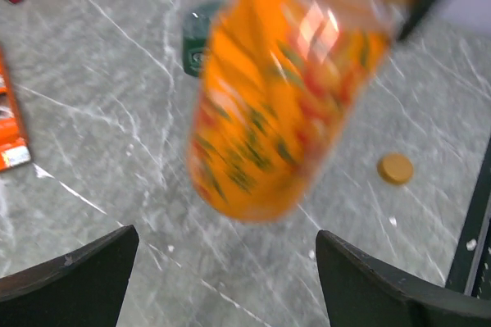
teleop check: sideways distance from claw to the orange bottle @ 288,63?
20 millimeters to the right

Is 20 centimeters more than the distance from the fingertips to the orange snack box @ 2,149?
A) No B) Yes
A) No

